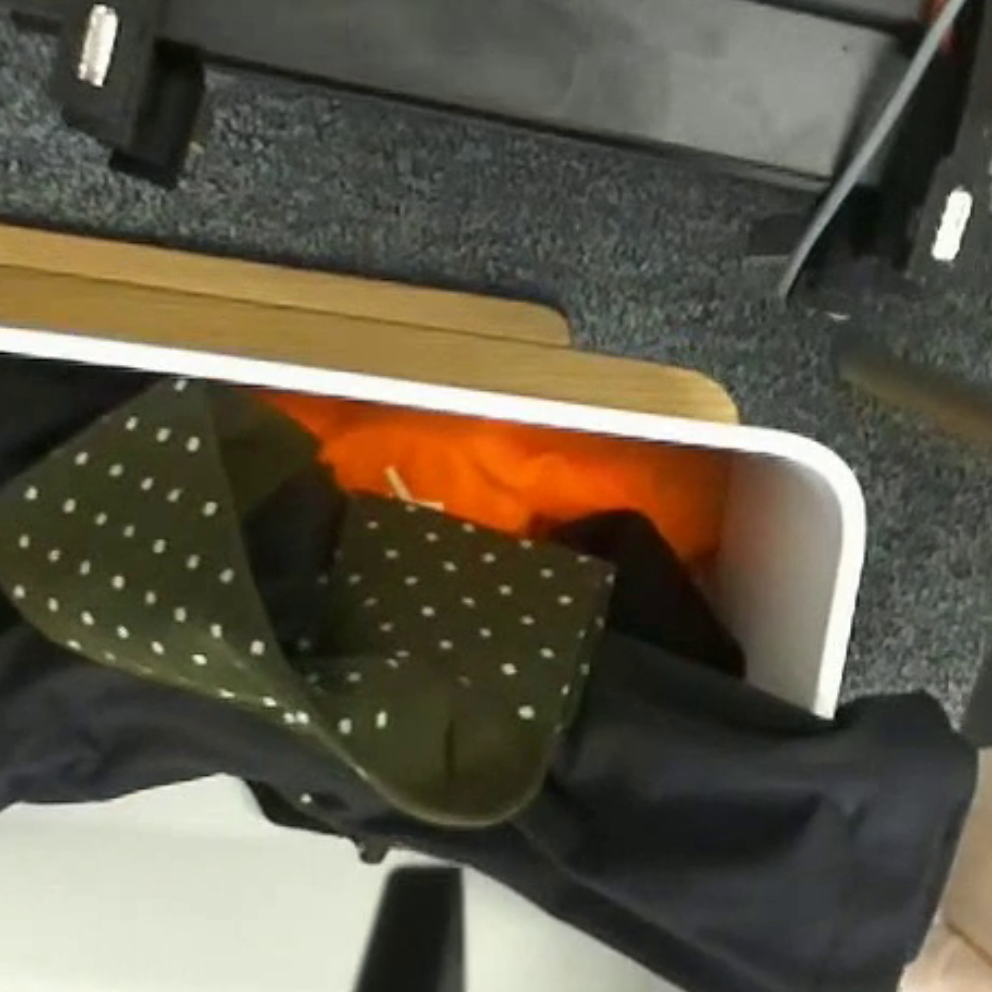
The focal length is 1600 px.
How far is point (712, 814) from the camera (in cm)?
46.4
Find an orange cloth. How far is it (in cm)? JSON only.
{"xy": [534, 464], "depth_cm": 52.5}
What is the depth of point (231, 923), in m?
0.615
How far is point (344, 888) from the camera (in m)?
0.614
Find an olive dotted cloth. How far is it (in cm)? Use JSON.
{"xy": [135, 534], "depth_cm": 44.4}
